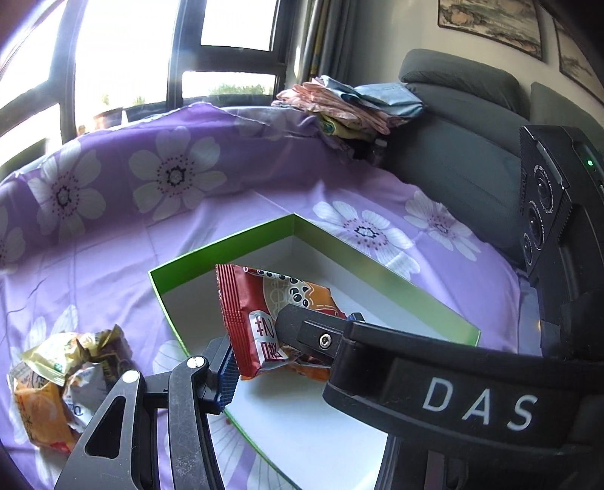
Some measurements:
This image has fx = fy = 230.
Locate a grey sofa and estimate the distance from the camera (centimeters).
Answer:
(453, 158), 57 cm
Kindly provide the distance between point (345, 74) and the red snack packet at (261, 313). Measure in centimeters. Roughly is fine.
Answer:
147 cm
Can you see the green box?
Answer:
yes
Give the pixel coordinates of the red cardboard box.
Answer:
No red cardboard box in view, so I can't say.
